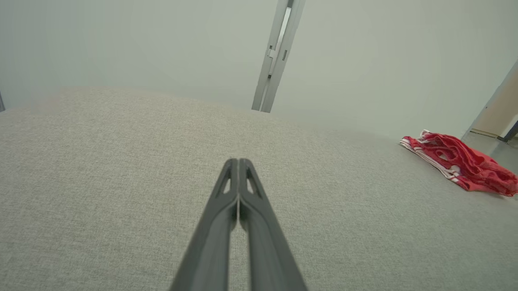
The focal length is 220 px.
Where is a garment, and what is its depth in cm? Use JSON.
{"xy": [469, 168], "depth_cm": 41.3}
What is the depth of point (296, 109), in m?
0.88
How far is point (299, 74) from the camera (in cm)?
81.2
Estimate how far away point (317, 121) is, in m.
0.91
